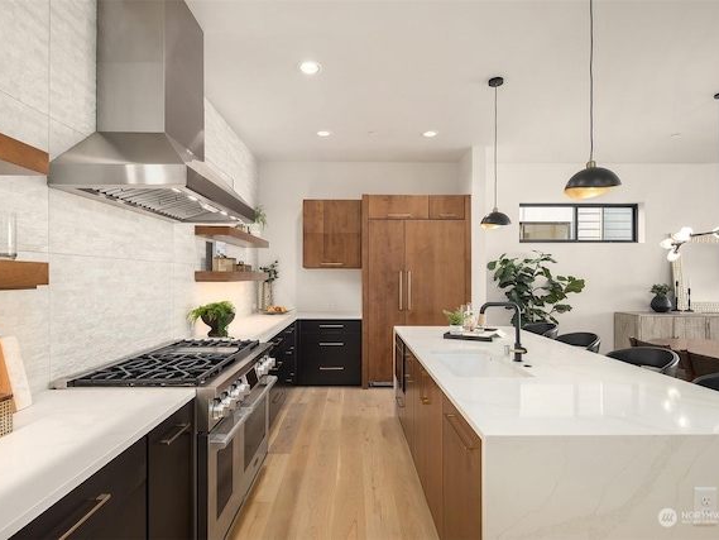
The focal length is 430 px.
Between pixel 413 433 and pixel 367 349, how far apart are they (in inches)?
96.0

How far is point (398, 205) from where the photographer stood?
5.35 m

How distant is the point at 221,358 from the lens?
2355mm

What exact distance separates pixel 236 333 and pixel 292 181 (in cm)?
298

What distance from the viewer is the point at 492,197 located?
6.17 meters

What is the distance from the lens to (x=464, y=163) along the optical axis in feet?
18.7

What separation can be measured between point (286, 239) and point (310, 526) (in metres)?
4.12

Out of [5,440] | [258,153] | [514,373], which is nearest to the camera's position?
[5,440]

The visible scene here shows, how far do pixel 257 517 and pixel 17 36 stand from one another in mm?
2523

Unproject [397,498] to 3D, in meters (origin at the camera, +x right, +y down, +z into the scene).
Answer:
(0.23, 1.38, 2.63)

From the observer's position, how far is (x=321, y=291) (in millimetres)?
6019

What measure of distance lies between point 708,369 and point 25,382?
435 centimetres

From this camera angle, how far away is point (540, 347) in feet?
9.88

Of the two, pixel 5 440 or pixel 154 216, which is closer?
pixel 5 440

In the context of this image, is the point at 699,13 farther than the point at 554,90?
No

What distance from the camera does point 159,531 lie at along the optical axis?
1.52m

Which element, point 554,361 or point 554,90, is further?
point 554,90

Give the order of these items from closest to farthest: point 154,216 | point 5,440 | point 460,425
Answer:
1. point 5,440
2. point 460,425
3. point 154,216

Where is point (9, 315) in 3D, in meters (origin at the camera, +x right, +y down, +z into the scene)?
(-1.29, 0.17, 1.57)

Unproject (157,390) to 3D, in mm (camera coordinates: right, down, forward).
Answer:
(-845, 501, 1788)

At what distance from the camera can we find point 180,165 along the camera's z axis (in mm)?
1811

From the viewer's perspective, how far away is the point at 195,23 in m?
2.53

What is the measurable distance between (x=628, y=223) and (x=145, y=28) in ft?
21.2
